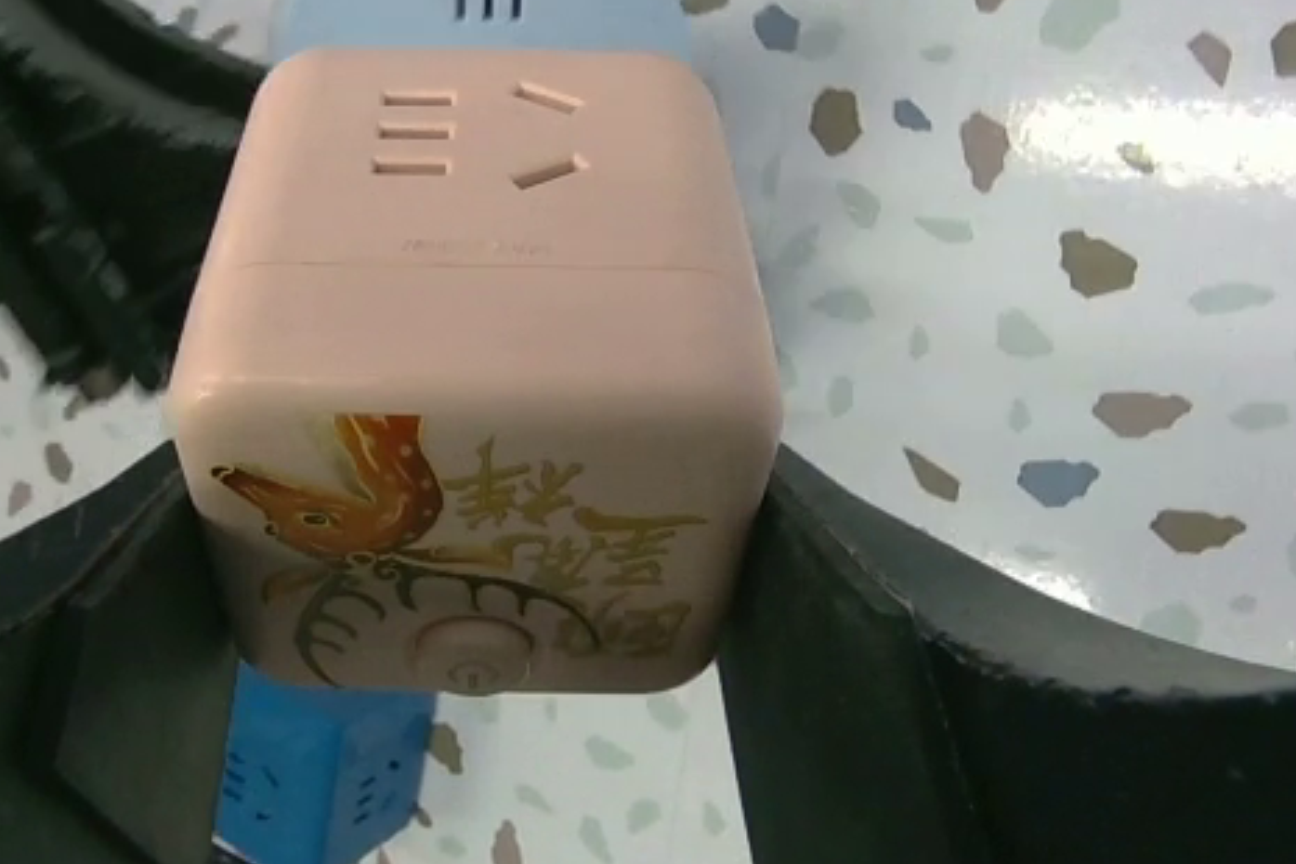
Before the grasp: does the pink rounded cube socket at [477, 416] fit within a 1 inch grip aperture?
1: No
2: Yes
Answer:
1
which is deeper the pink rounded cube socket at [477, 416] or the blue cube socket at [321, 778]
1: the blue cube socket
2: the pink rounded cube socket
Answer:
1
